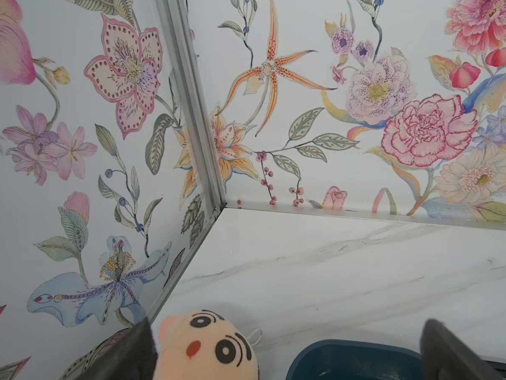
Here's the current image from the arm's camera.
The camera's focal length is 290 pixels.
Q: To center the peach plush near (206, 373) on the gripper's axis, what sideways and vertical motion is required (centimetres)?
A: left 8 and down 20
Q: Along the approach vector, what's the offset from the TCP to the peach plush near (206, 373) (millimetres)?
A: 106
